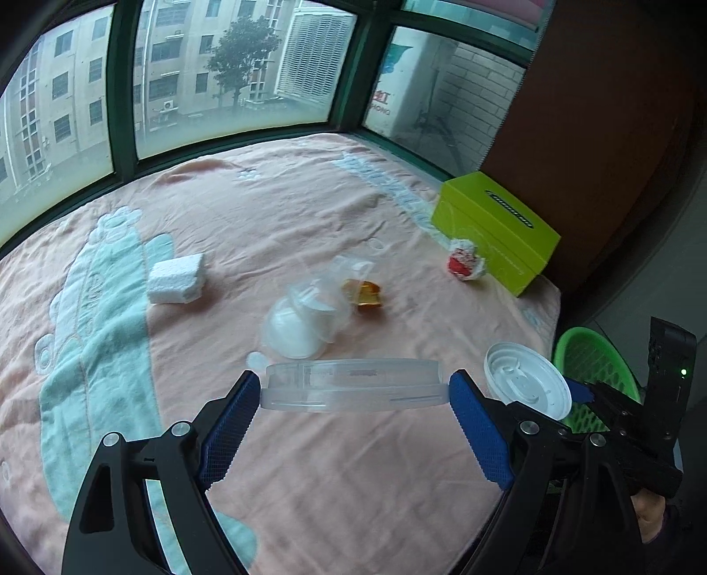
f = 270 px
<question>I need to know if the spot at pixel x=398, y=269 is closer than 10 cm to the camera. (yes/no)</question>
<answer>no</answer>
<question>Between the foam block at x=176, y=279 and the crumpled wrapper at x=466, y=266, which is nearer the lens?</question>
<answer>foam block</answer>
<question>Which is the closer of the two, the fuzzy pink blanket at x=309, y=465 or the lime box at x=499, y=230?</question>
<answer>fuzzy pink blanket</answer>
